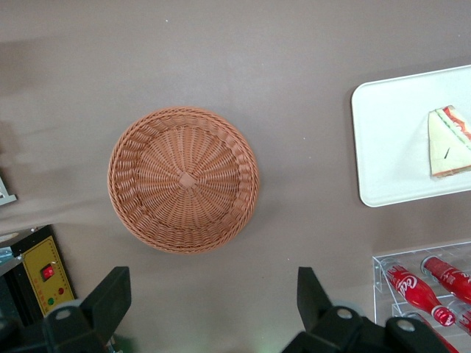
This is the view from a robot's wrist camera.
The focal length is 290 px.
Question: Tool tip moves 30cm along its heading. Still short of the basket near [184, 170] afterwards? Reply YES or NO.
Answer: YES

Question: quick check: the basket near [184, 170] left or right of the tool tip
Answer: Hmm, left.

